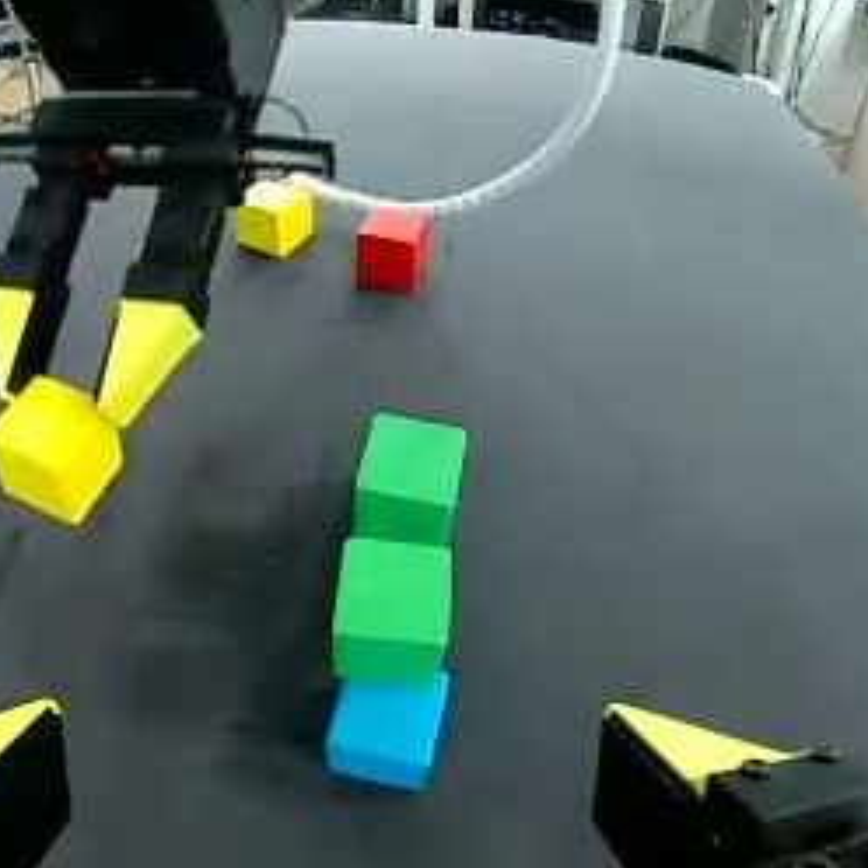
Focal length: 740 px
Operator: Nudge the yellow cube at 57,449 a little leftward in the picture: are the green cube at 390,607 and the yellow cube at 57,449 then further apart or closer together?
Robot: further apart
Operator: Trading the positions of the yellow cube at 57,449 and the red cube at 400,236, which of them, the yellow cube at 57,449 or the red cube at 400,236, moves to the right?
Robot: the yellow cube
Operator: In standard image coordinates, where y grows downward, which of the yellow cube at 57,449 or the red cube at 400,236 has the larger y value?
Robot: the yellow cube
